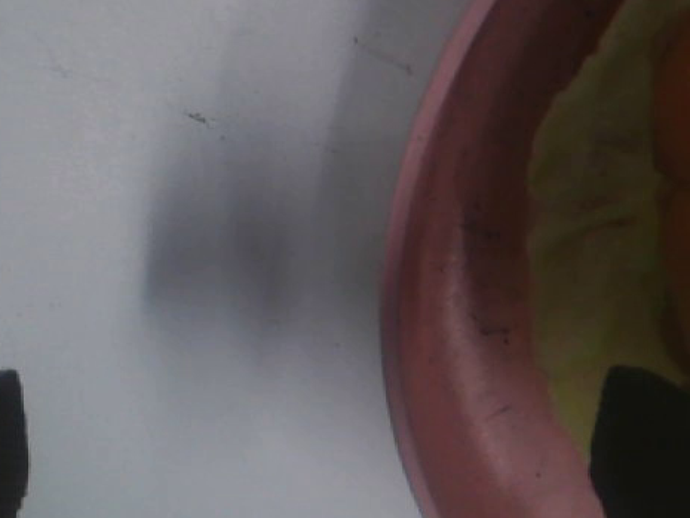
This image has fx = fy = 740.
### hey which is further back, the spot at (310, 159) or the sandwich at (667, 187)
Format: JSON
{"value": "spot at (310, 159)"}

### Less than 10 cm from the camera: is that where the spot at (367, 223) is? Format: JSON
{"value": false}

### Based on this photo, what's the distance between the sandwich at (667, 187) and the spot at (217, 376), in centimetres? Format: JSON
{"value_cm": 10.3}

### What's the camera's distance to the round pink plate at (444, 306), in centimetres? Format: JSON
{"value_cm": 15.7}

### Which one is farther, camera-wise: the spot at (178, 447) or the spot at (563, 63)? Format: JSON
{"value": "spot at (178, 447)"}

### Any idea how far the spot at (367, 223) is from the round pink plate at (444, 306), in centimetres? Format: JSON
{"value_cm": 2.4}

